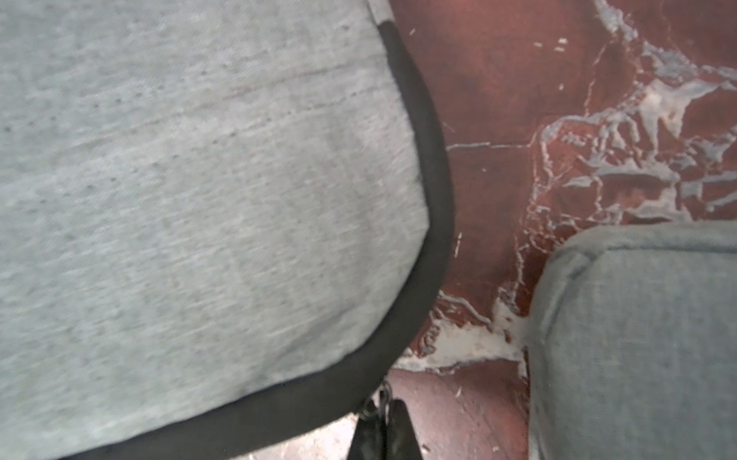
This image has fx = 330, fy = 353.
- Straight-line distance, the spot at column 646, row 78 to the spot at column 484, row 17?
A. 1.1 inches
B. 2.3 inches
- B
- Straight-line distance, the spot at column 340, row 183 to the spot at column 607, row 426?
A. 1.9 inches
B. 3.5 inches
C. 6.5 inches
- B
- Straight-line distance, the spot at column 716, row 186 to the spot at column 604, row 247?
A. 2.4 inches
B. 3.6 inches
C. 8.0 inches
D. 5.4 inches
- A
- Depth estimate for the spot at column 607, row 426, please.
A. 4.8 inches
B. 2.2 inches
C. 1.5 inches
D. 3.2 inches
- D
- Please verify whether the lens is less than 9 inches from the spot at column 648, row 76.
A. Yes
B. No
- A
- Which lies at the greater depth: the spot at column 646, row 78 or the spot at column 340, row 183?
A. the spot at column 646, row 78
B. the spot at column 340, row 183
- A
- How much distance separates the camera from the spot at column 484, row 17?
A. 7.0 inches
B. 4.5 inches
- B
